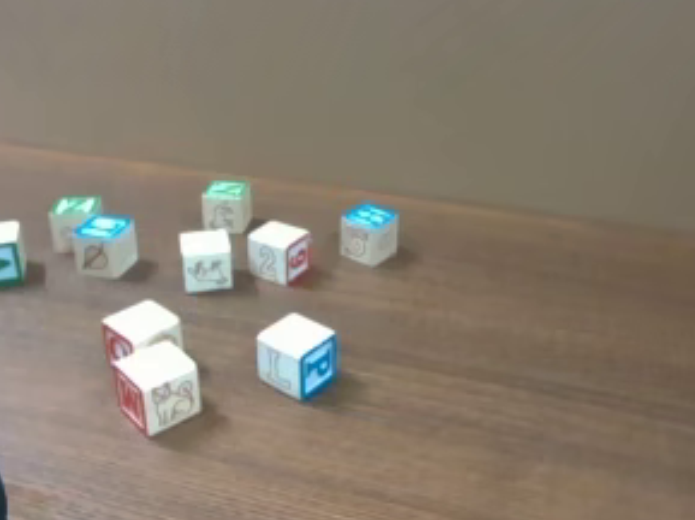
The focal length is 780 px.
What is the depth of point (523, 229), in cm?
60.2
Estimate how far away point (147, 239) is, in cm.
56.8
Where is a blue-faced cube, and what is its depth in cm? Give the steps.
Pixel: (296, 343)
Edge pixels: (298, 316), (298, 398)
Size in pixels = 398 - 316 = 82 px
Real size ≈ 4.3 cm
Depth = focal length · real size / size in pixels = 780 · 4.3 / 82 = 40.9 cm
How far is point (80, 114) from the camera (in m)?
0.708
